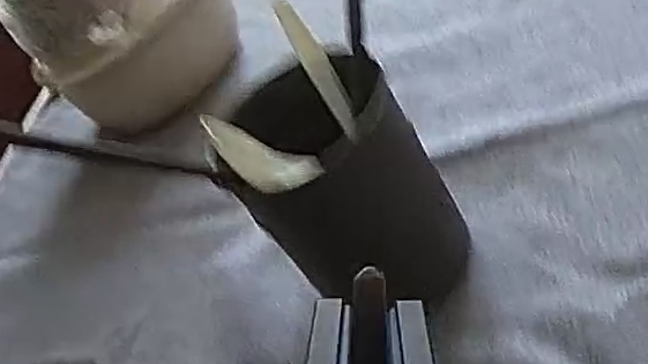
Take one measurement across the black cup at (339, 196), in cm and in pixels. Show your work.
Real size: about 6.8 cm
Edges: (269, 235), (423, 150)
Size in pixels = sqrt((423 - 269)^2 + (235 - 150)^2) = 176 px
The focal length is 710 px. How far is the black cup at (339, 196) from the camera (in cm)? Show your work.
Distance = focal length * real size / size in pixels = 710 * 6.8 / 176 = 27.4 cm
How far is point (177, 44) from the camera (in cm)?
50.9
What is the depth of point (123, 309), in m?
0.404
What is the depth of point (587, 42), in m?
0.383
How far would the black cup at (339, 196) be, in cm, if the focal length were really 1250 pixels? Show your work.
Distance = focal length * real size / size in pixels = 1250 * 6.8 / 176 = 48.3 cm
